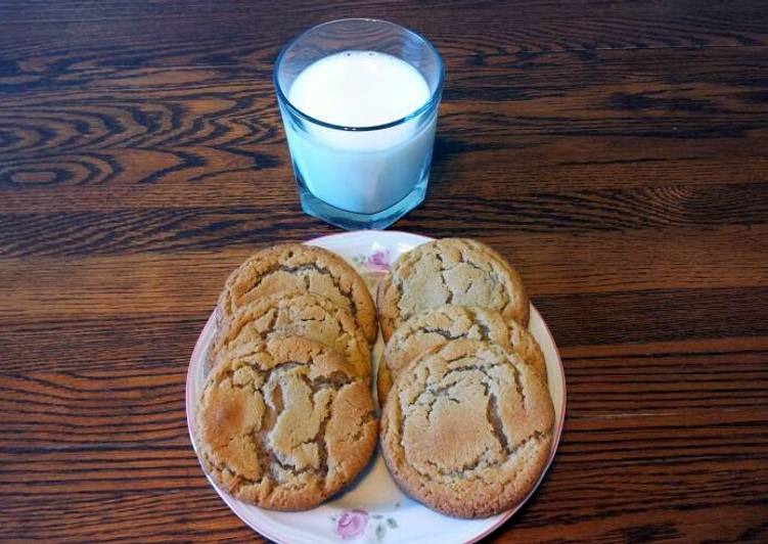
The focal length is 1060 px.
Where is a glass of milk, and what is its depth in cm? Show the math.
Pixel: (360, 119)
Endpoints: (356, 18), (362, 227)
Span in pixels = √((362 - 356)² + (227 - 18)²) = 209 px
Physical span ≈ 11.4 cm
Distance = focal length · physical span / span in pixels = 1060 · 11.4 / 209 = 57.8 cm
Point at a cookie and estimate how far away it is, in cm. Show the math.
Pixel: (466, 429)
Endpoints: (452, 513), (483, 342)
Span in pixels = √((483 - 452)² + (513 - 342)²) = 174 px
Physical span ≈ 8.1 cm
Distance = focal length · physical span / span in pixels = 1060 · 8.1 / 174 = 49.3 cm
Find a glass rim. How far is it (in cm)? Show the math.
Pixel: (368, 128)
Endpoints: (272, 79), (444, 79)
Span in pixels = 444 - 272 = 172 px
Physical span ≈ 8.9 cm
Distance = focal length · physical span / span in pixels = 1060 · 8.9 / 172 = 54.8 cm
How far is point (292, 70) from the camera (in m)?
0.590
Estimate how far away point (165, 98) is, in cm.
67.7
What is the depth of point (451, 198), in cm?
63.0
